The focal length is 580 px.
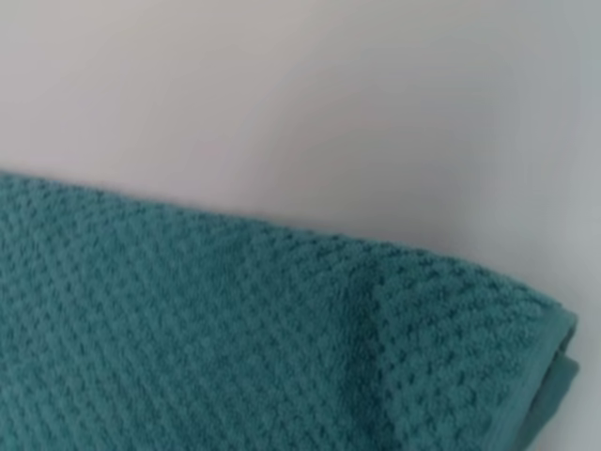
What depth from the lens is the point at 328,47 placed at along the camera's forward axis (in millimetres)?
256

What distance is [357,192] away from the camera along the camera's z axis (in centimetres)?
24.4

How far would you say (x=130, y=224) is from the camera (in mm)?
247

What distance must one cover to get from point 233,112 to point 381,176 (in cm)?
7.1

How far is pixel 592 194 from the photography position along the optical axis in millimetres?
232

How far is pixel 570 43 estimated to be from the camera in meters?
0.24

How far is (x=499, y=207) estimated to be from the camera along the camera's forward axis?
0.771ft

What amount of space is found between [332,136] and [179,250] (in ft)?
0.27

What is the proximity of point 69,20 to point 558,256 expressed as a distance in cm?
23.4

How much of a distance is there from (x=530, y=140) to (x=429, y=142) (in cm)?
3.9

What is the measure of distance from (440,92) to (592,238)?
0.08 m

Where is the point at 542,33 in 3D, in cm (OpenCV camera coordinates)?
(10.7, -7.8, 24.5)

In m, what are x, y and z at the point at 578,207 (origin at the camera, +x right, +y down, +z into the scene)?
(0.115, -0.006, 0.232)

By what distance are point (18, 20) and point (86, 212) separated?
0.331 feet

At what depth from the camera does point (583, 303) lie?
22.4 cm

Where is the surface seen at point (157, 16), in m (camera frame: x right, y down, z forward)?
(-0.058, -0.093, 0.265)

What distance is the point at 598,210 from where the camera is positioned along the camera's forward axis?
23.1cm

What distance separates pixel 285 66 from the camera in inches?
10.18
